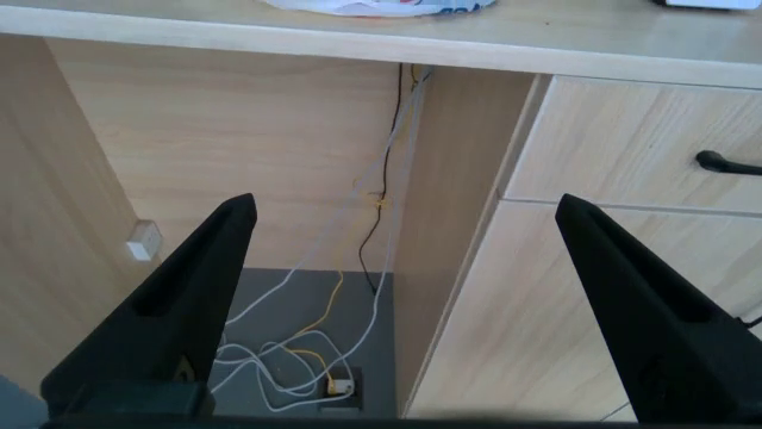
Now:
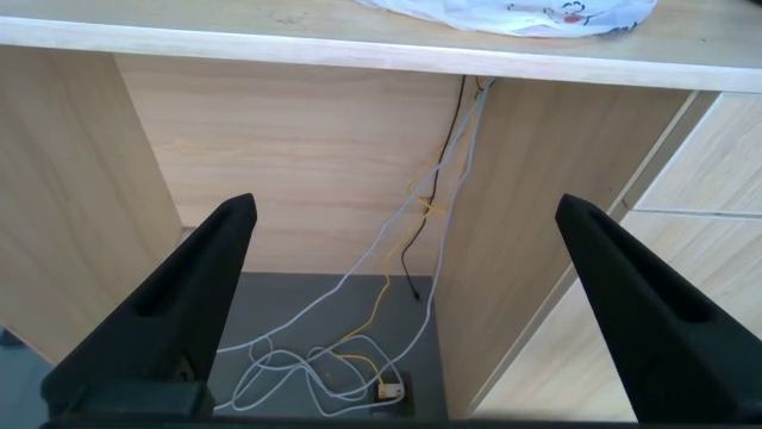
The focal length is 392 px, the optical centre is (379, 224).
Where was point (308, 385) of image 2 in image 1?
[258, 379]
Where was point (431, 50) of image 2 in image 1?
[239, 31]
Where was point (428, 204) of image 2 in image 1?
[380, 199]
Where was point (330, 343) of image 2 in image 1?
[283, 338]
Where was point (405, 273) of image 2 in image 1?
[363, 269]
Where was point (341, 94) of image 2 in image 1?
[278, 87]
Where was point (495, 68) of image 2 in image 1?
[313, 49]
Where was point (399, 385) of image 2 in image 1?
[349, 381]
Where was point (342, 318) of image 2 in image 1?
[297, 313]
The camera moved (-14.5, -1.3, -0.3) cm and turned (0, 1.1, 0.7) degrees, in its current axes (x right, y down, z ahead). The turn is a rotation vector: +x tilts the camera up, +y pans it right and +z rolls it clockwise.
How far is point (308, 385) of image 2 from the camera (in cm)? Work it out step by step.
Same point in image 1: (258, 379)
Lens distortion: small
Without the rotation = (258, 379) rotated by (0, -1.1, -0.7) degrees = (252, 381)
Parallax in x = 252 - 308 = -56 px
Pixels from centre = 252 - 379 = -127 px
Depth = (focal length · move right - pixels from centre · move ahead) / parallax = (392 · (-14.5) - (-127) · (-0.3)) / (-56) = (-5684 - 38.1) / (-56) = -5722.1 / (-56) = 102.2 cm
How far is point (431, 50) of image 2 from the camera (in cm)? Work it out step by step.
Same point in image 1: (239, 31)
Lens distortion: small
Without the rotation = (239, 31) rotated by (0, -1.1, -0.7) degrees = (228, 31)
Parallax in x = 228 - 431 = -203 px
Pixels from centre = 228 - 379 = -151 px
Depth = (focal length · move right - pixels from centre · move ahead) / parallax = (392 · (-14.5) - (-151) · (-0.3)) / (-203) = (-5684 - 45.3) / (-203) = -5729.3 / (-203) = 28.2 cm
